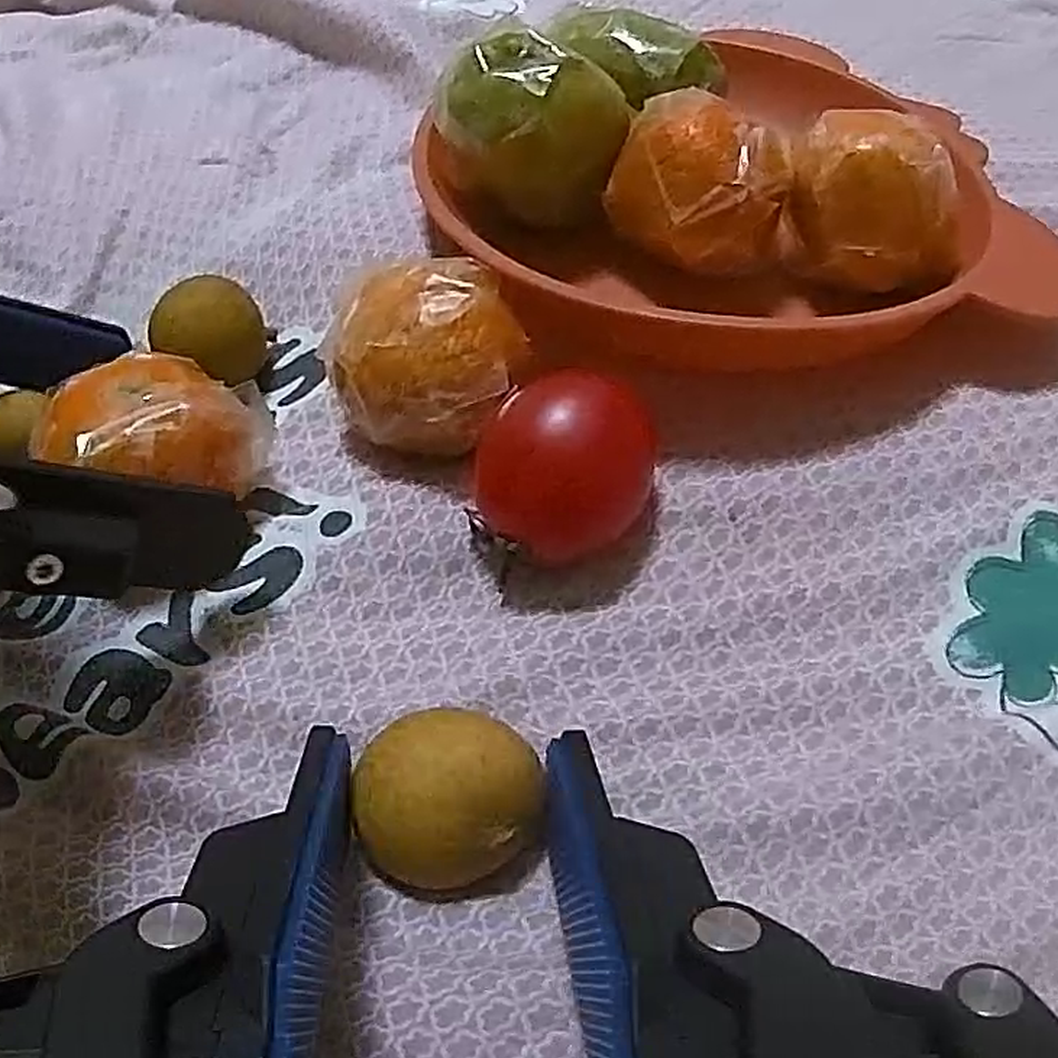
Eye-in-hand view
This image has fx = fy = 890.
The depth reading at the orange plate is fourteen centimetres.
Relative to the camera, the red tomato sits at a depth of fourteen centimetres.
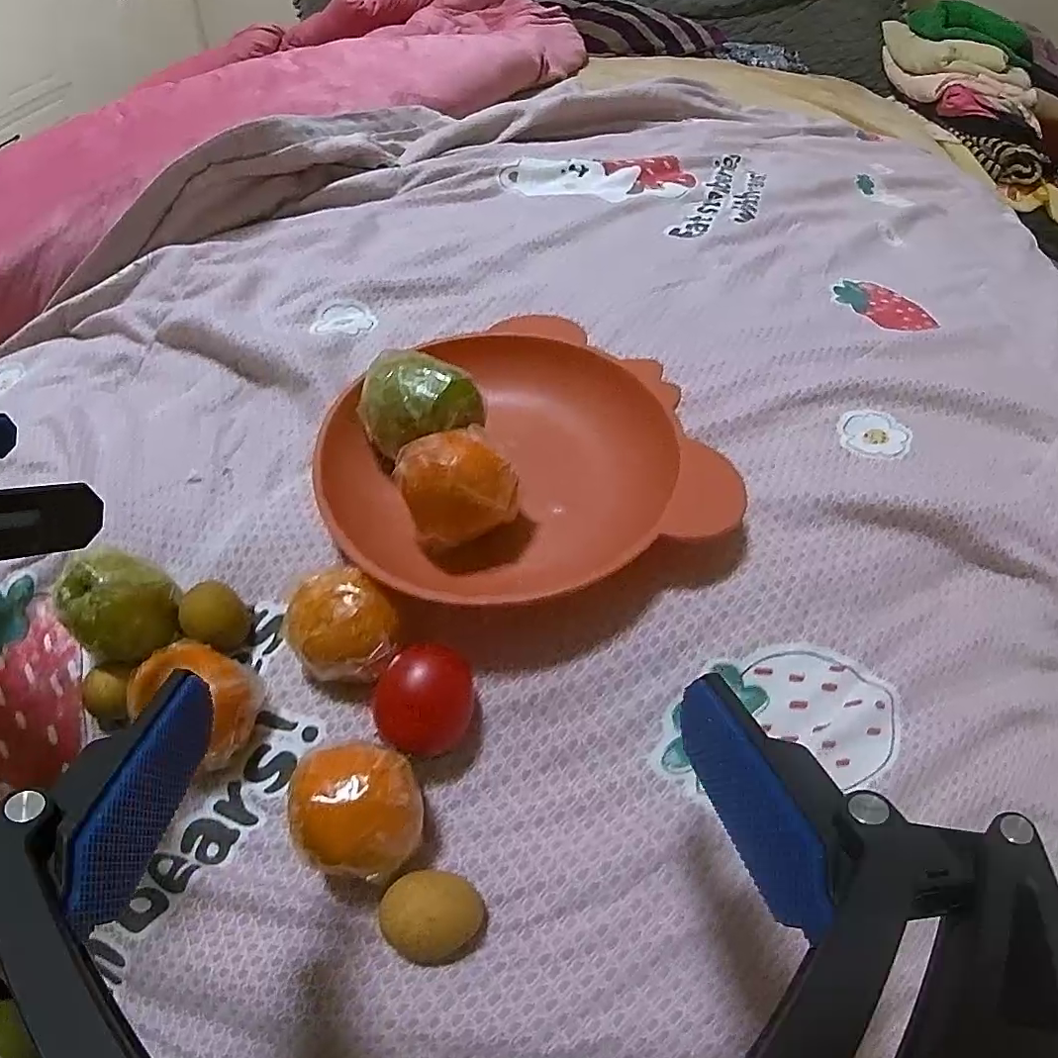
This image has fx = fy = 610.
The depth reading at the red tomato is sixteen centimetres.
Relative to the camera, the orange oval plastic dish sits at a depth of twenty-four centimetres.
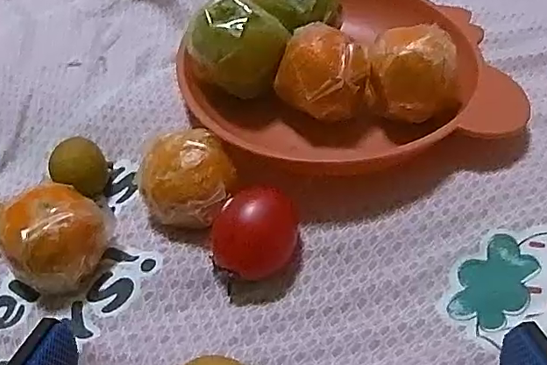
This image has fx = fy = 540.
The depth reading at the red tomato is eighteen centimetres.
